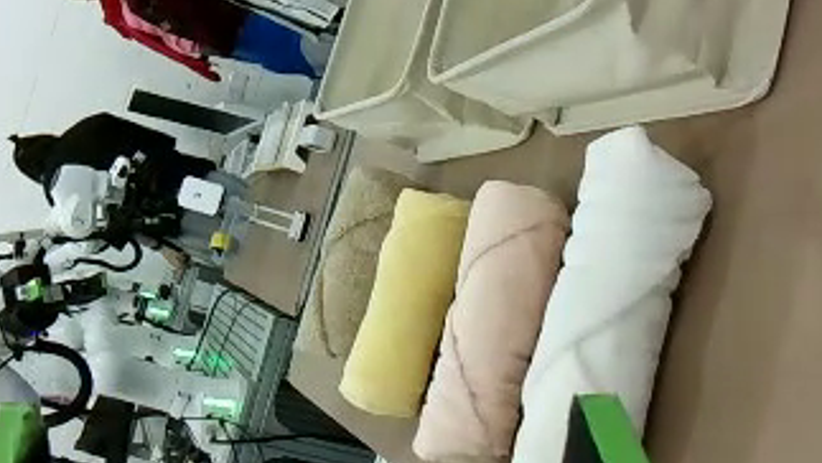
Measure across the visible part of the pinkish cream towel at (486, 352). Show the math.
Physical span ≈ 20.9 cm
Edge pixels: (459, 462), (528, 185)
Span in the image = √((528 − 459)² + (462 − 185)²) = 285 px
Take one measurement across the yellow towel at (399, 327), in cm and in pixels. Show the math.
Physical span ≈ 20.9 cm
Edge pixels: (373, 413), (441, 195)
Span in the image = √((441 − 373)² + (413 − 195)²) = 228 px
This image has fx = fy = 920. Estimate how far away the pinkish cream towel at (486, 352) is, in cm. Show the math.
Distance = focal length × physical span ÷ span in the image = 920 × 20.9 ÷ 285 = 67.5 cm
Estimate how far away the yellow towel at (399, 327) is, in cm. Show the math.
Distance = focal length × physical span ÷ span in the image = 920 × 20.9 ÷ 228 = 84.3 cm
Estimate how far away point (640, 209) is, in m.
0.509
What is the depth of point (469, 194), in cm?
90.6
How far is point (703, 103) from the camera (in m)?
0.550
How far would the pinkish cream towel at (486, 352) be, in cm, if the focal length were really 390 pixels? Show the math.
Distance = focal length × physical span ÷ span in the image = 390 × 20.9 ÷ 285 = 28.6 cm
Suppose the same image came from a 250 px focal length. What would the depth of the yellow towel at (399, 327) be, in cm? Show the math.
Distance = focal length × physical span ÷ span in the image = 250 × 20.9 ÷ 228 = 22.9 cm
